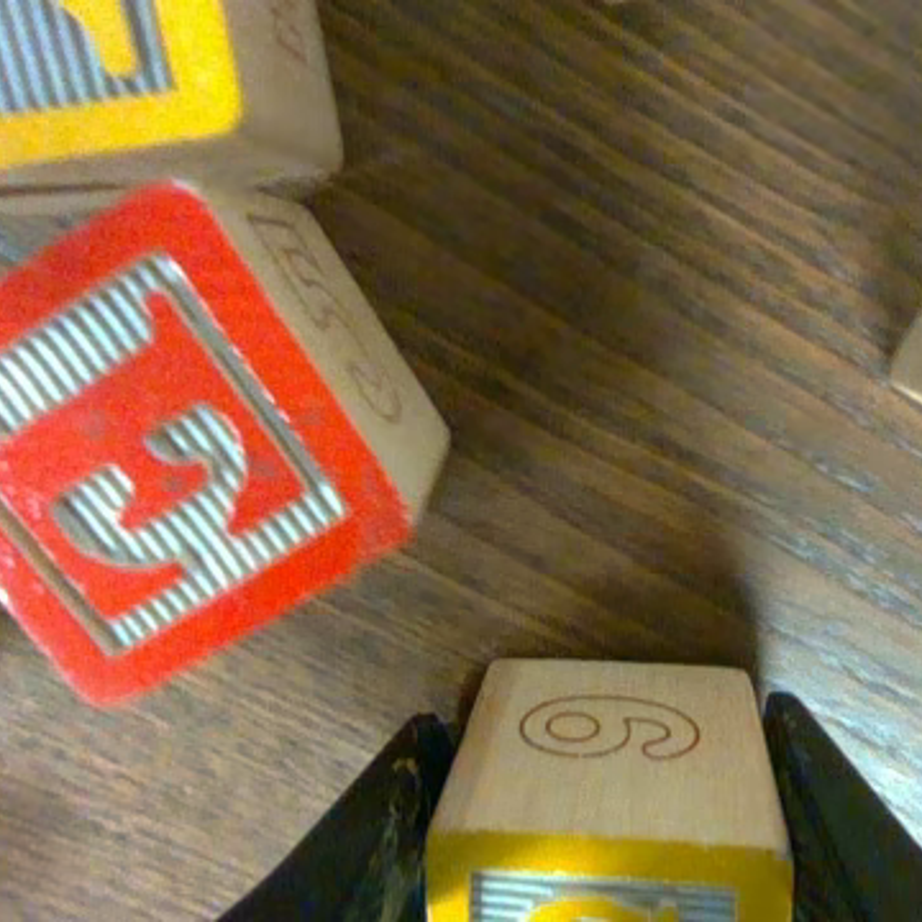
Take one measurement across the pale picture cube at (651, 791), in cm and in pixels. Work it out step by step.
Actual size ≈ 3.0 cm
Edge pixels: (446, 791), (774, 791)
Size in the image = 774 - 446 = 328 px
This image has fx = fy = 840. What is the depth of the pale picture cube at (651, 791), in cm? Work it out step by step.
Distance = focal length * actual size / size in the image = 840 * 3.0 / 328 = 7.7 cm
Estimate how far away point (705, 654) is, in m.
0.101
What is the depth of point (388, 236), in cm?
8.7
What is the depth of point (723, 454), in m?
0.095
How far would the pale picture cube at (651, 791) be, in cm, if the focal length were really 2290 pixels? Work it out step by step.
Distance = focal length * actual size / size in the image = 2290 * 3.0 / 328 = 20.9 cm
